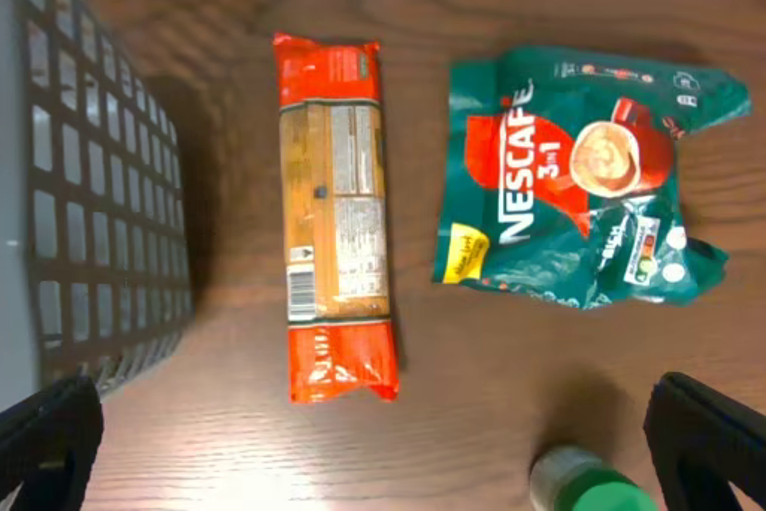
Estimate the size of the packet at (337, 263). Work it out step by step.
Real size ≈ 28.7 cm
Endpoints: (327, 46), (344, 392)
Size in pixels = √((344 − 327)² + (392 − 46)²) = 346 px
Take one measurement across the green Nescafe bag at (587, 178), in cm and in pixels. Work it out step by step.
Real size ≈ 19.0 cm
Endpoints: (570, 306), (605, 56)
Size in pixels = √((605 − 570)² + (306 − 56)²) = 252 px
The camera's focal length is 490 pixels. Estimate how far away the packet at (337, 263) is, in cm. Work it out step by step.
Depth = focal length × real size / size in pixels = 490 × 28.7 / 346 = 40.6 cm
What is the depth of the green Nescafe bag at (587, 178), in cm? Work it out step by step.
Depth = focal length × real size / size in pixels = 490 × 19.0 / 252 = 36.9 cm
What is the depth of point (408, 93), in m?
0.440
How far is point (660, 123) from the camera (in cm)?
32.8
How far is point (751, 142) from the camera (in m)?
0.438
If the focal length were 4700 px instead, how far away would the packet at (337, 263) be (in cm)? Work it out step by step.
Depth = focal length × real size / size in pixels = 4700 × 28.7 / 346 = 389.9 cm
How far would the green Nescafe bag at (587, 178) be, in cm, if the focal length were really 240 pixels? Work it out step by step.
Depth = focal length × real size / size in pixels = 240 × 19.0 / 252 = 18.1 cm
